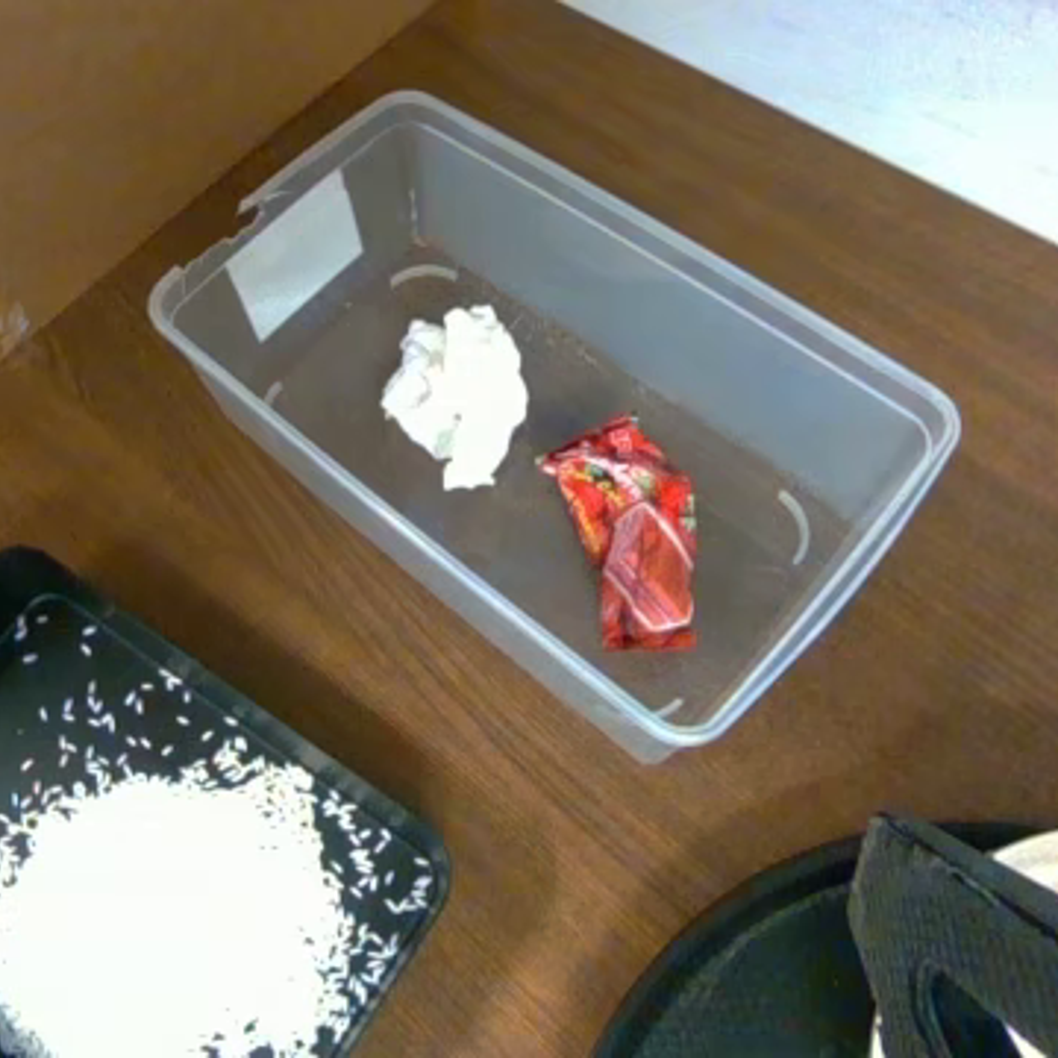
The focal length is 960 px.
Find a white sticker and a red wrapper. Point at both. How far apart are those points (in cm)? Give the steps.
White sticker: at (310, 245), depth ≈ 50.1 cm
Red wrapper: at (615, 474), depth ≈ 45.4 cm
Offset in the image plane ≈ 19.4 cm
Depth offset = 50.1 - 45.4 = 4.7 cm
Straight-line distance = √(offset in the image plane² + depth offset²) = √(19.4² + 4.7²) = 20.0 cm
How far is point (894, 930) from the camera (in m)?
0.088
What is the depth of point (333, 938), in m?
0.403
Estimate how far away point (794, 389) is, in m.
0.436
